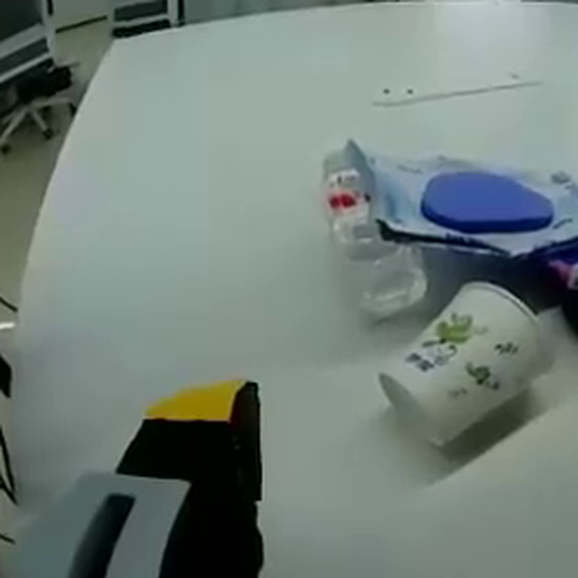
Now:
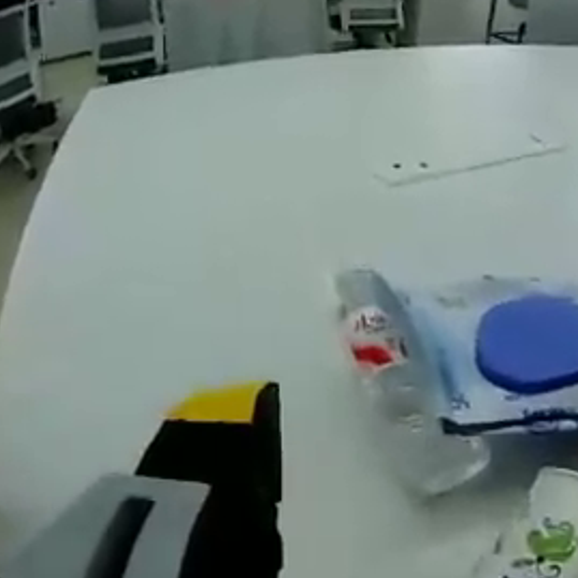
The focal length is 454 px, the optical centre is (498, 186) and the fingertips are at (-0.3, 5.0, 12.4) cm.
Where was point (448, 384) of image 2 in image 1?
[391, 212]
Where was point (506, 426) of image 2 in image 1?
[431, 241]
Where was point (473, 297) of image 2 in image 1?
[429, 169]
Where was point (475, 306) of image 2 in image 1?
[428, 173]
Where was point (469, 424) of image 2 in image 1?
[401, 232]
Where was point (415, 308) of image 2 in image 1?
[379, 169]
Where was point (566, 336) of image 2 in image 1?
[498, 198]
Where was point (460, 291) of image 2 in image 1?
[420, 165]
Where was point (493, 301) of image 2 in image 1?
[442, 171]
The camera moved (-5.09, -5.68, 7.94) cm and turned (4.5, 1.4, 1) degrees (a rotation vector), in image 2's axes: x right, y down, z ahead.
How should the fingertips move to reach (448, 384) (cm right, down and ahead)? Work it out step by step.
Match in image 1: (391, 212)
Lens distortion: too large to triangulate
Depth ≈ 20.4 cm
Right of the camera ≈ -2.4 cm
Down from the camera ≈ 9.6 cm
Offset = (right, down, depth) - fingertips = (-2.4, 9.6, 20.4) - (-0.3, 5.0, 12.4) = (-2.1, 4.6, 8.0) cm
Between the fingers? no
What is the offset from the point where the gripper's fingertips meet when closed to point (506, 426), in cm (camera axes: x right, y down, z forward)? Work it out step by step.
Match in image 1: (431, 241)
Lens distortion: too large to triangulate
Depth ≈ 19.5 cm
Right of the camera ≈ 0.4 cm
Down from the camera ≈ 11.5 cm
Offset = (right, down, depth) - fingertips = (0.4, 11.5, 19.5) - (-0.3, 5.0, 12.4) = (0.7, 6.5, 7.1) cm
Between the fingers? no
